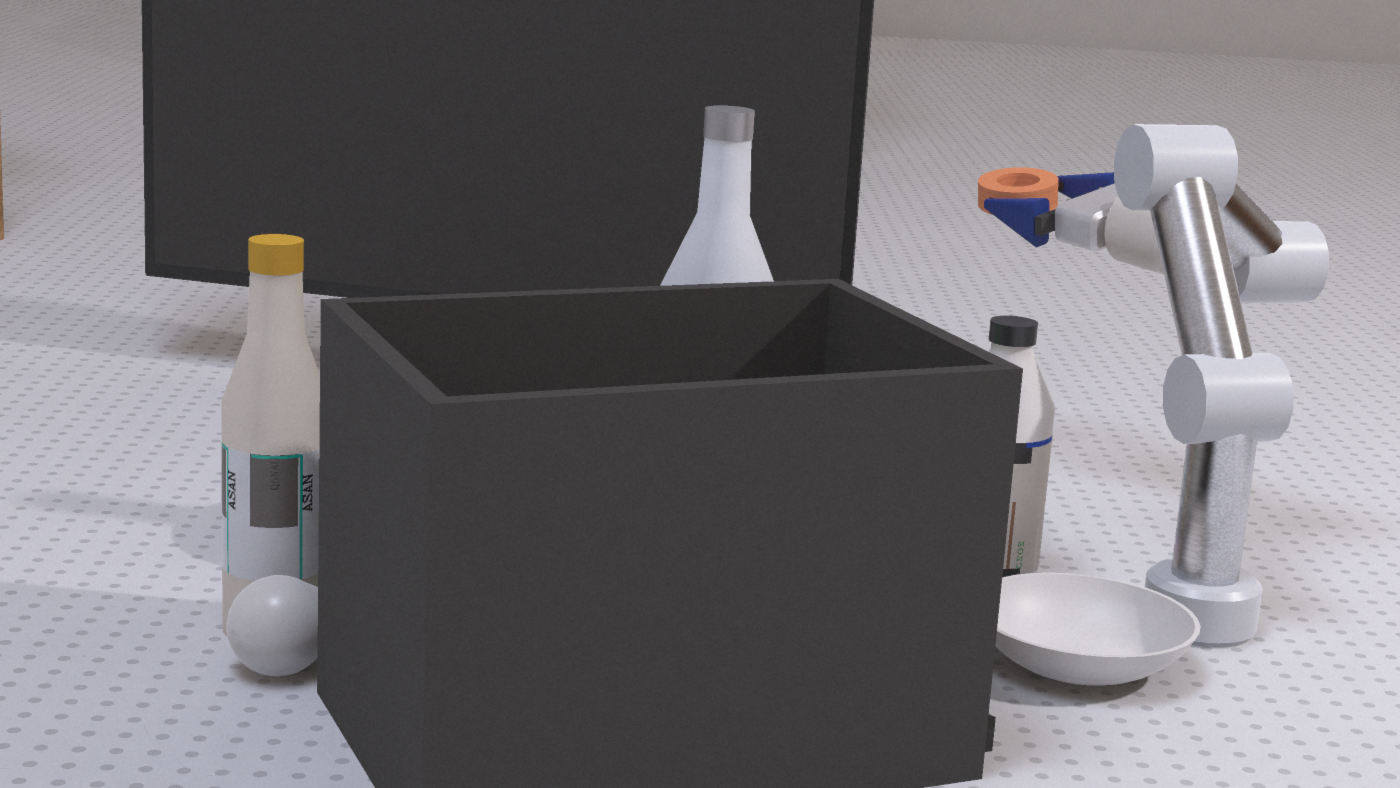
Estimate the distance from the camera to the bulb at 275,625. 1.15 m.
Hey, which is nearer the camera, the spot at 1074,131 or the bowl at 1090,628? The bowl at 1090,628.
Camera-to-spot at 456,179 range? 1.68 m.
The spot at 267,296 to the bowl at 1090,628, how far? 0.53 m.
